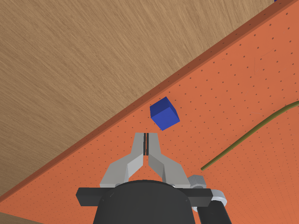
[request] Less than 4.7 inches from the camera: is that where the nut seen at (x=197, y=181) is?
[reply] No.
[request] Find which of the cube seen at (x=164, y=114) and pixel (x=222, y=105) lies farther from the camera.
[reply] I think pixel (x=222, y=105).
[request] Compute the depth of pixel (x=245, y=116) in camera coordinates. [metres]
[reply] That's 0.214 metres.
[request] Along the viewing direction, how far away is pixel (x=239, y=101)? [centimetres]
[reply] Around 19.8 centimetres.
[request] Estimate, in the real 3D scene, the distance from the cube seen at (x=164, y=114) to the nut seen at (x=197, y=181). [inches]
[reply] Looks like 8.0 inches.
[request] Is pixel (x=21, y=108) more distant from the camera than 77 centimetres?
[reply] Yes.
